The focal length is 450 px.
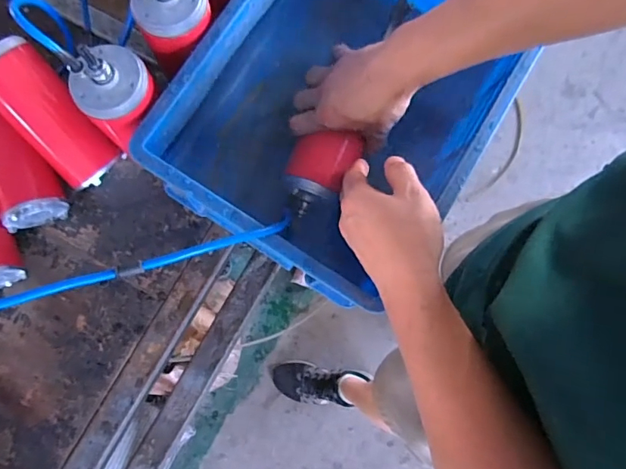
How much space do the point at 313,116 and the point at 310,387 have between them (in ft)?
2.893

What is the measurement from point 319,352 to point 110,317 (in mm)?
849

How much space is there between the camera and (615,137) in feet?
4.899

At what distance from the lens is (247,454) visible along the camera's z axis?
4.083ft

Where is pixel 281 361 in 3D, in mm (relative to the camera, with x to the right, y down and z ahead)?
(-93, 365, 1280)

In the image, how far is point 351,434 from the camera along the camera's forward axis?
4.187 ft

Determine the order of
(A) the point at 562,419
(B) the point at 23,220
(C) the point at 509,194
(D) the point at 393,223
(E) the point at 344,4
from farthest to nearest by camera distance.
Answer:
(C) the point at 509,194
(E) the point at 344,4
(B) the point at 23,220
(D) the point at 393,223
(A) the point at 562,419

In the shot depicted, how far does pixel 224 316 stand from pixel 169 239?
0.124 meters

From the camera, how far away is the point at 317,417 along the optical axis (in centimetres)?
126.9

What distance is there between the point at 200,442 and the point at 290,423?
0.832ft

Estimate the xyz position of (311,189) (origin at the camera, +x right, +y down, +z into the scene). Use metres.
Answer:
(-0.003, -0.050, 0.500)

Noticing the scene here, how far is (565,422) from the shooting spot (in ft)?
0.805

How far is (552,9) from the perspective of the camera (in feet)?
1.188

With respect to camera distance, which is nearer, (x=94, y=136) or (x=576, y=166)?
(x=94, y=136)

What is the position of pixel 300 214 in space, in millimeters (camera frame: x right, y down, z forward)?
(-15, -23, 508)

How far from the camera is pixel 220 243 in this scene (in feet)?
1.280

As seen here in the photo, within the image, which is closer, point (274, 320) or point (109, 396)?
point (109, 396)

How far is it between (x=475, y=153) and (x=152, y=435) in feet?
1.551

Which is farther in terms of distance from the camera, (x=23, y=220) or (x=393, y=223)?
(x=23, y=220)

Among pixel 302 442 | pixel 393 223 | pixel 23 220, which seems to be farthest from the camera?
pixel 302 442

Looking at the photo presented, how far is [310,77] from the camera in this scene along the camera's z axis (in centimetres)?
51.5

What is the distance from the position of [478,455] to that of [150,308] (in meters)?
0.395

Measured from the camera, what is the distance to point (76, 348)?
1.724ft
